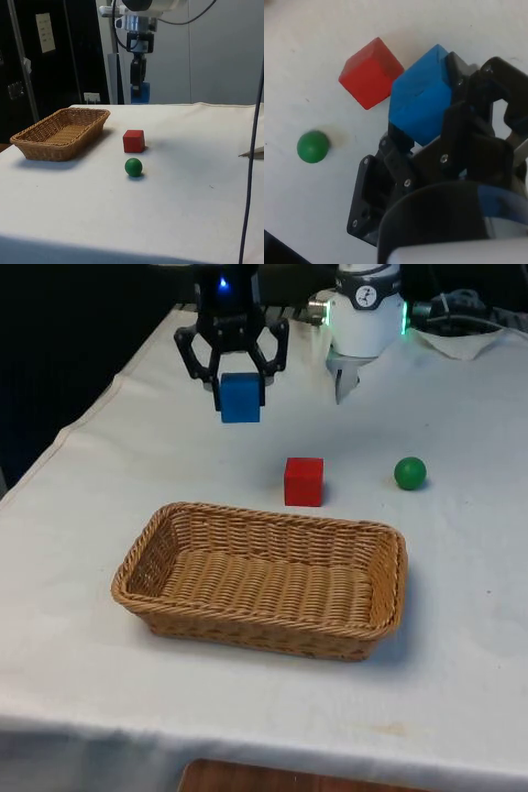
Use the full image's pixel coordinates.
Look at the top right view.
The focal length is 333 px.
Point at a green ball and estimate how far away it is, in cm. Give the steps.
Location: (312, 147)
Edge pixels: (303, 160), (323, 132)
Apparent span = sqrt((323 - 303)^2 + (160 - 132)^2) = 34 px
Actual span ≈ 4.9 cm
Distance from the camera = focal length * actual span / apparent span = 333 * 4.9 / 34 = 48.0 cm
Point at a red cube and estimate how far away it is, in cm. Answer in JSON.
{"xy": [371, 72], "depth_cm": 34.8}
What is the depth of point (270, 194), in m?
0.576
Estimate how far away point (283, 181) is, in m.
0.551
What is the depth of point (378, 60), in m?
0.344
